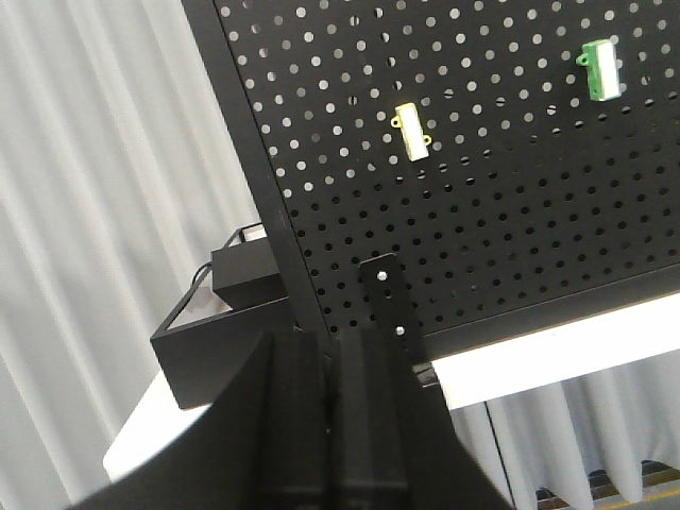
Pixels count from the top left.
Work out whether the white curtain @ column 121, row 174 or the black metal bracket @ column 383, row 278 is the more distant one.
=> white curtain
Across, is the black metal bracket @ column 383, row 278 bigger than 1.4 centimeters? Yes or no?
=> Yes
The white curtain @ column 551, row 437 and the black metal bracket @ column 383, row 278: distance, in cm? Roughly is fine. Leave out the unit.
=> 102
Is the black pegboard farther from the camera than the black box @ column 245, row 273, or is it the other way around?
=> black box
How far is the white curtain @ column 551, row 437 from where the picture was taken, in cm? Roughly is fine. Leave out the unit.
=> 120
